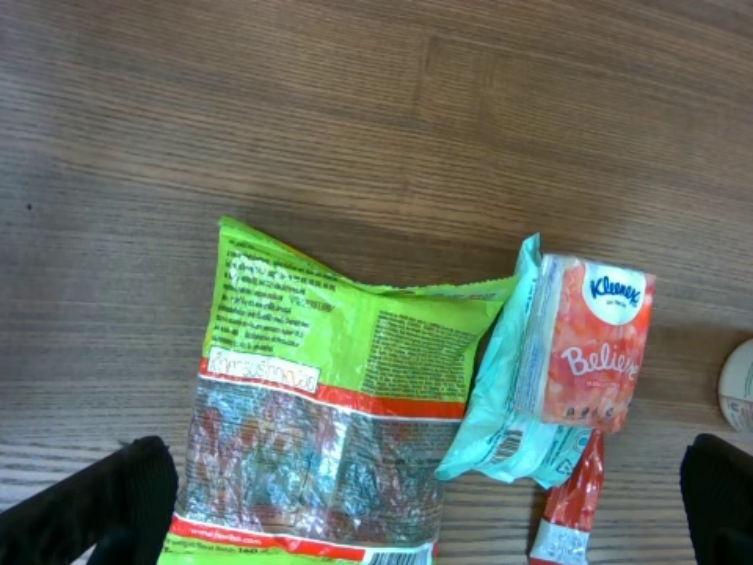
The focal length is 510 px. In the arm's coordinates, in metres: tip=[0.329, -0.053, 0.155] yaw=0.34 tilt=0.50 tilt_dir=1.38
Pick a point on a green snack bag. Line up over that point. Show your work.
Green snack bag: pixel (327, 424)
Going straight down, the gripper lands at: (346, 347)
Gap right in the image ≈ -0.009 m
Gap up in the image ≈ -0.036 m
Image right, in the arm's axes = (cos(yaw), sin(yaw)) = (cos(0.34), sin(0.34)) = (0.943, 0.333)
Image up, in the arm's axes = (-sin(yaw), cos(yaw)) = (-0.333, 0.943)
Move = gap right × image right + gap up × image up = -0.009 × (0.943, 0.333) + (-0.036) × (-0.333, 0.943) = (0.004, -0.037) m
Goal = tip + move = (0.329, -0.053) + (0.004, -0.037) = (0.333, -0.090) m
Distance to move = √(0.004² + (-0.037)²) = 0.037 m
Lined up before moving (within 0.02 m)? 0.037 ≥ 0.02, so no
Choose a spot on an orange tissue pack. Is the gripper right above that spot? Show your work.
Orange tissue pack: pixel (595, 339)
Going straight down, the gripper lands at: (346, 347)
Gap right in the image ≈ 0.101 m
Gap up in the image ≈ 0.007 m
Image right, in the arm's axes = (cos(yaw), sin(yaw)) = (cos(0.34), sin(0.34)) = (0.943, 0.333)
Image up, in the arm's axes = (-sin(yaw), cos(yaw)) = (-0.333, 0.943)
Move = gap right × image right + gap up × image up = 0.101 × (0.943, 0.333) + 0.007 × (-0.333, 0.943) = (0.093, 0.040) m
Goal = tip + move = (0.329, -0.053) + (0.093, 0.040) = (0.422, -0.013) m
Distance to move = √(0.093² + 0.040²) = 0.101 m
Lined up (within 0.02 m)? 0.101 ≥ 0.02, so no
